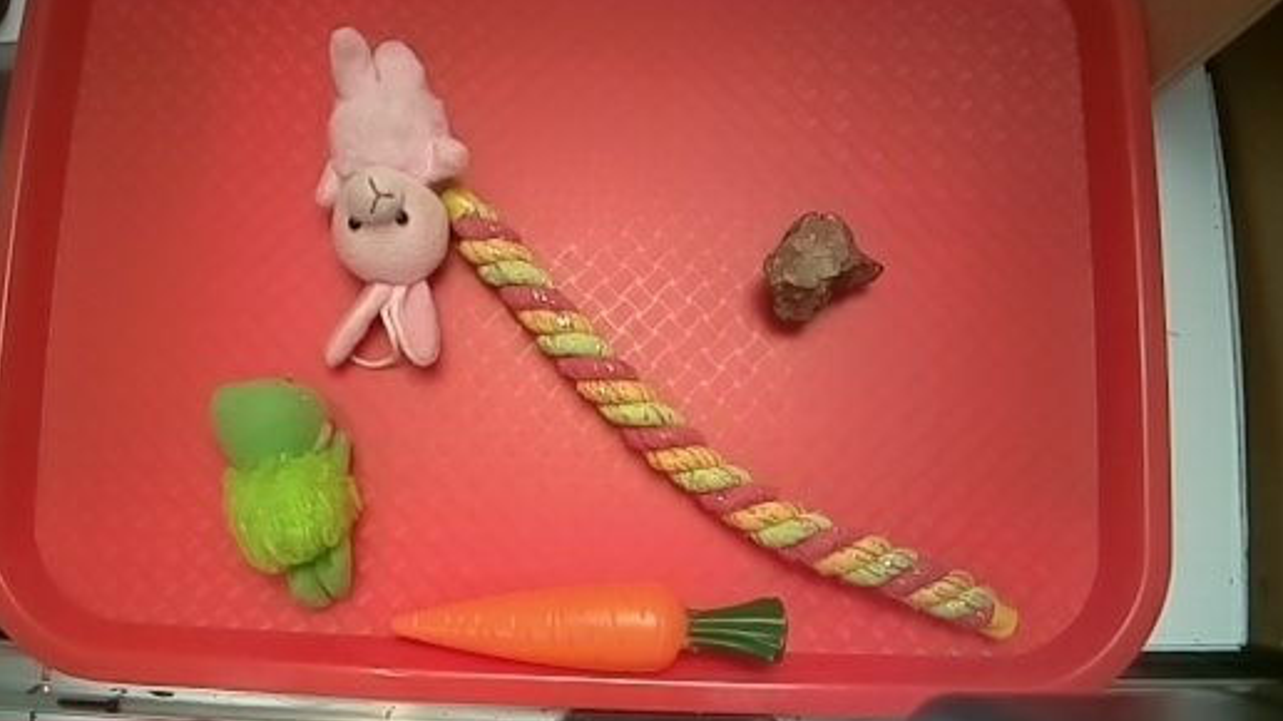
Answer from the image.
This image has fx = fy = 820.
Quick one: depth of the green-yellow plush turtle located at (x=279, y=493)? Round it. 27 cm
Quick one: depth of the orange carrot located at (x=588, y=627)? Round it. 26 cm
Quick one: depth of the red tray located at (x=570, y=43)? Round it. 30 cm
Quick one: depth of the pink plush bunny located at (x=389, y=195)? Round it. 27 cm
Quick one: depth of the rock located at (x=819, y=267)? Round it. 27 cm
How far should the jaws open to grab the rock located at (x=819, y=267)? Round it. 3 cm
